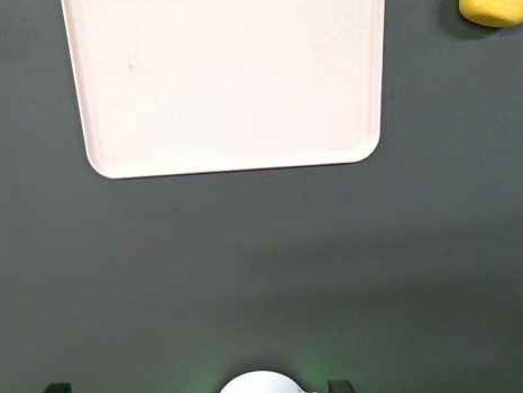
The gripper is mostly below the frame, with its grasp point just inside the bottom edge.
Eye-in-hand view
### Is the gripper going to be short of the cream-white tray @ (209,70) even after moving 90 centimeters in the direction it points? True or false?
false

